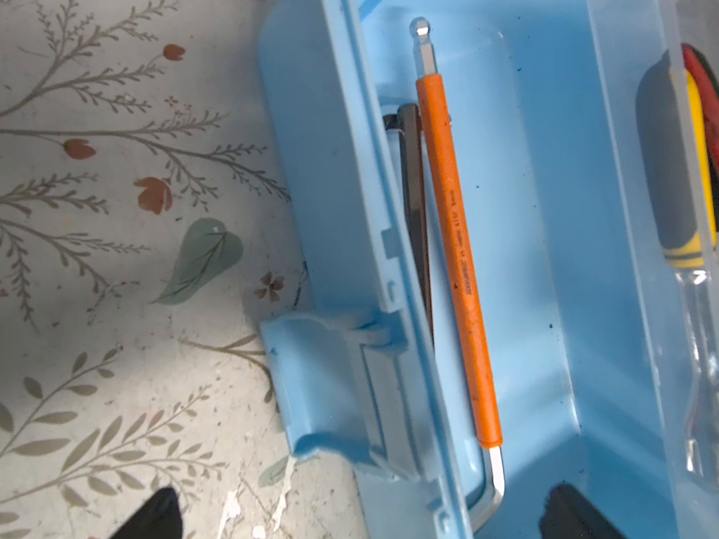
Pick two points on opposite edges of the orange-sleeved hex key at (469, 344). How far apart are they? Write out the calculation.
Physical size ≈ 20.0 cm
Edges: (433, 47), (491, 515)
Size in the image = √((491 − 433)² + (515 − 47)²) = 472 px
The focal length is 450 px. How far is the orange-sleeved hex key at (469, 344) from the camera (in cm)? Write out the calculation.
Depth = focal length × physical size / size in the image = 450 × 20.0 / 472 = 19.1 cm
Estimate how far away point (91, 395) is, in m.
0.14
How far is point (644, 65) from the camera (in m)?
0.15
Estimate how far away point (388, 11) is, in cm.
18.9
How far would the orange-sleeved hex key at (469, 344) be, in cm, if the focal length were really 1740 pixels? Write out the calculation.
Depth = focal length × physical size / size in the image = 1740 × 20.0 / 472 = 73.7 cm
